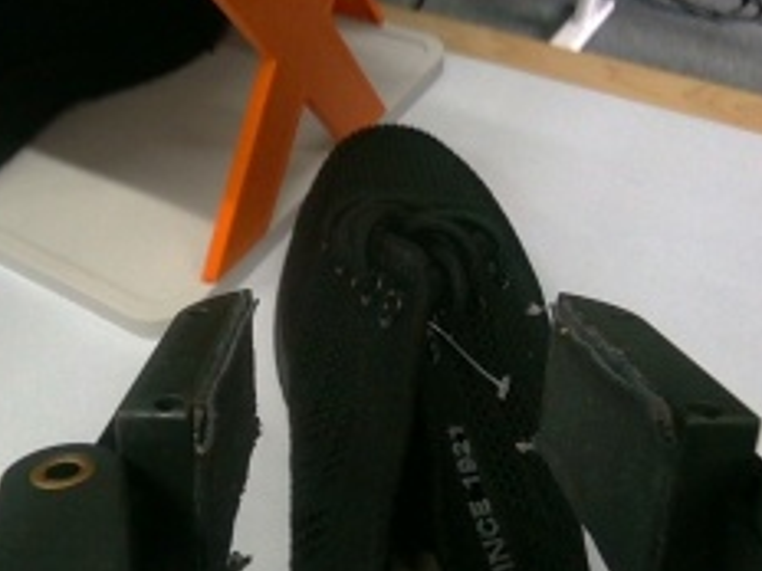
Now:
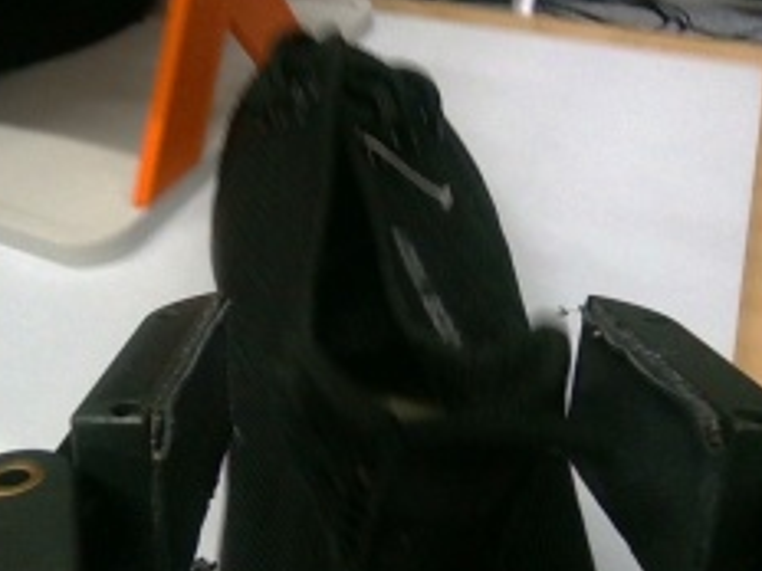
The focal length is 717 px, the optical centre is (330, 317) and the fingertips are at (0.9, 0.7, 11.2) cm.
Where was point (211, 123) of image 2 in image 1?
[284, 187]
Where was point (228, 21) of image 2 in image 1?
[305, 99]
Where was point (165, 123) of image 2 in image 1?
[238, 202]
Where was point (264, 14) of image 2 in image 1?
[340, 91]
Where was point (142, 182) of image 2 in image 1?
[212, 260]
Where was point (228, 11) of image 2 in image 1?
[306, 92]
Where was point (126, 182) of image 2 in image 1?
[196, 253]
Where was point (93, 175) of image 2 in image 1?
[163, 238]
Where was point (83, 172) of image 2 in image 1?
[154, 234]
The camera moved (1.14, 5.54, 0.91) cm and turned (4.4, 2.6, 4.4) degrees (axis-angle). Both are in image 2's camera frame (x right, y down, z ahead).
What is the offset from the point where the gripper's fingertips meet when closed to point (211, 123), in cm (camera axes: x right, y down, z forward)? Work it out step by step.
In image 1: (284, 187)
Lens distortion: small
With the camera's turn undone = (284, 187) rotated by (-4.4, -2.6, -4.4) degrees = (244, 248)
Disparity in y = 248 − 123 = 125 px
Pixels from centre = 248 − 317 = -69 px
Depth = (focal length × move down − pixels from centre × move ahead) / disparity = (717 × 5.54 − (-69) × 0.91) / 125 = (3972.18 − (-62.79)) / 125 = 4034.97 / 125 = 32.3 cm
Right of the camera = (x − centre x) × depth / focal length = (211 − 330) × 32.3 / 717 = -5.4 cm
Down from the camera = (y − centre y) × depth / focal length = (123 − 317) × 32.3 / 717 = -8.7 cm
Offset = (right, down, depth) − fingertips = (-5.4, -8.7, 32.3) − (0.9, 0.7, 11.2) = (-6.3, -9.4, 21.1) cm
Between the fingers? no
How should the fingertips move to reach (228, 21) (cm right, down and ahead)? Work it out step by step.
In image 1: (305, 99)
Lens distortion: small
With the camera's turn undone = (305, 99) rotated by (-4.4, -2.6, -4.4) degrees = (259, 161)
Disparity in y = 161 − 21 = 140 px
Pixels from centre = 161 − 317 = -156 px
Depth = (focal length × move down − pixels from centre × move ahead) / disparity = (717 × 5.54 − (-156) × 0.91) / 140 = (3972.18 − (-141.96)) / 140 = 4114.14 / 140 = 29.4 cm
Right of the camera = (x − centre x) × depth / focal length = (228 − 330) × 29.4 / 717 = -4.2 cm
Down from the camera = (y − centre y) × depth / focal length = (21 − 317) × 29.4 / 717 = -12.1 cm
Offset = (right, down, depth) − fingertips = (-4.2, -12.1, 29.4) − (0.9, 0.7, 11.2) = (-5.1, -12.8, 18.2) cm
Between the fingers? no
